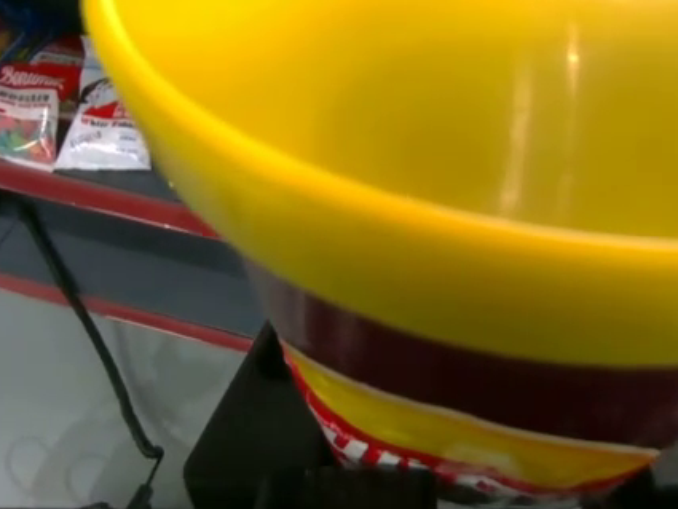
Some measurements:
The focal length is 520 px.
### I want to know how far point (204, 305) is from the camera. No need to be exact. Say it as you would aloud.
one hundred fifteen centimetres

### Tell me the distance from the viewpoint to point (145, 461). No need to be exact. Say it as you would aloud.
one hundred ten centimetres

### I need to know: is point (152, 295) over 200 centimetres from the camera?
no

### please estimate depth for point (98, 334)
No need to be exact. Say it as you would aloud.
one hundred nineteen centimetres

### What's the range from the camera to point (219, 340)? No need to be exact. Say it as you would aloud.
one hundred fourteen centimetres

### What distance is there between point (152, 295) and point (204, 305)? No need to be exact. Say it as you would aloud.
eleven centimetres

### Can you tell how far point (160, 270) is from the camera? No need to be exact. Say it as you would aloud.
one hundred nineteen centimetres

